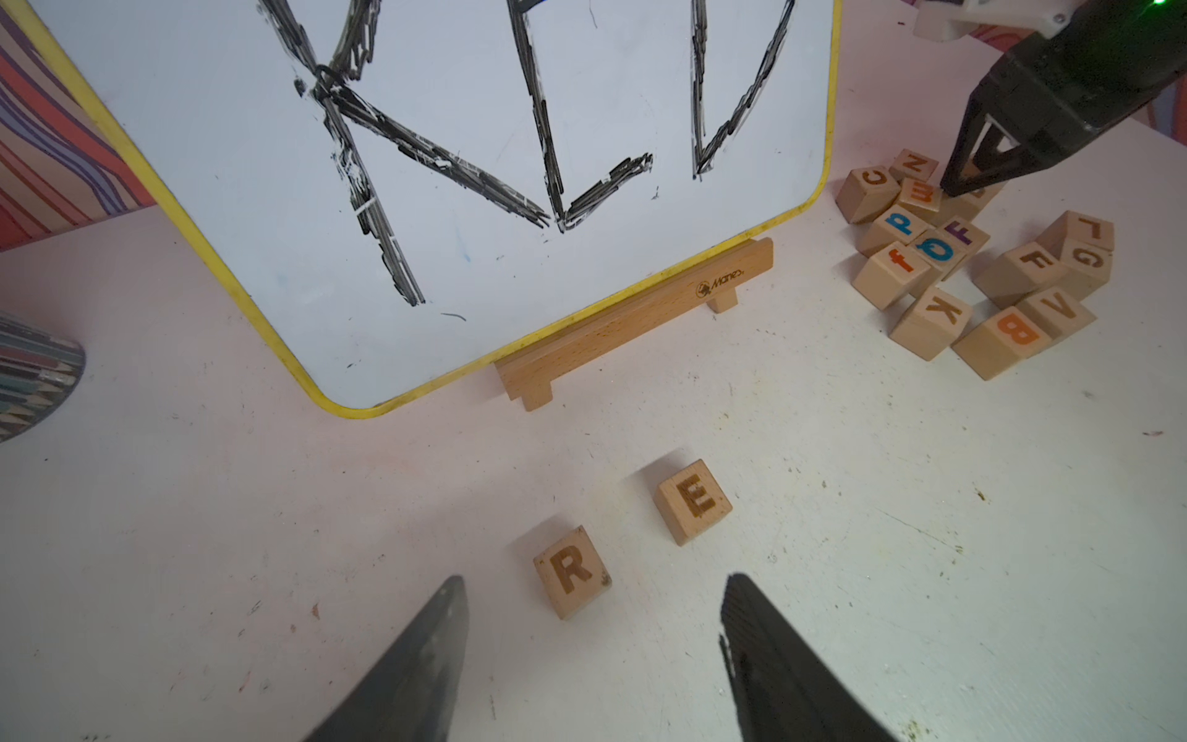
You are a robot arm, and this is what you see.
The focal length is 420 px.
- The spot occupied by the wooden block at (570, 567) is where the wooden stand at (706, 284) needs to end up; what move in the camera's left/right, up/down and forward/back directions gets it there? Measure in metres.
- Left 0.081 m, down 0.140 m and back 0.053 m.
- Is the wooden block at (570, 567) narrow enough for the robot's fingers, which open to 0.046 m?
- Yes.
